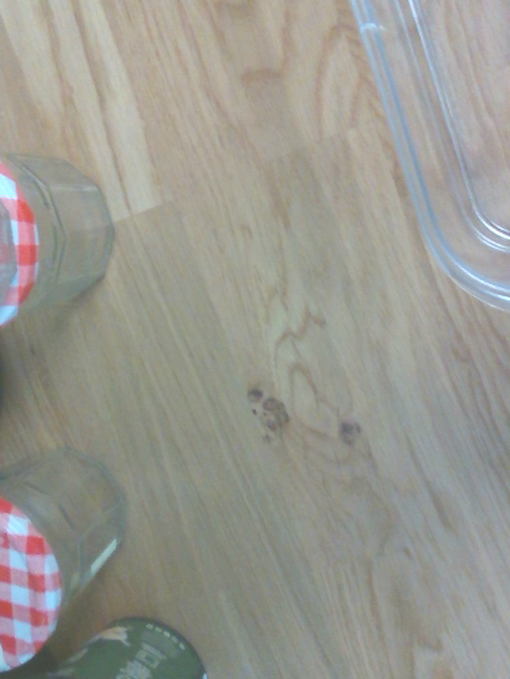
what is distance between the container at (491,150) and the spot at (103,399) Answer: 0.231 meters
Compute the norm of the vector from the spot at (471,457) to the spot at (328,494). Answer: 0.074 meters
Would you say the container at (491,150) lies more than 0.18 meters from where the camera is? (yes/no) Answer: Yes
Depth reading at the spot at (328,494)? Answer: 0.416 meters
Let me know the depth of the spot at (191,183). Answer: 0.408 meters
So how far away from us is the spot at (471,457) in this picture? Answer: 0.393 meters
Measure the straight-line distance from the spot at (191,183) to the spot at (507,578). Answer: 0.247 meters
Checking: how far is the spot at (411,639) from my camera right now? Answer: 0.416 meters
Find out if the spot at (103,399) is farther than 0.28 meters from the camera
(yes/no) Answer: Yes
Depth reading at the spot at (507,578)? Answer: 0.398 meters
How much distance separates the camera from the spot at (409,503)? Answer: 0.405 meters
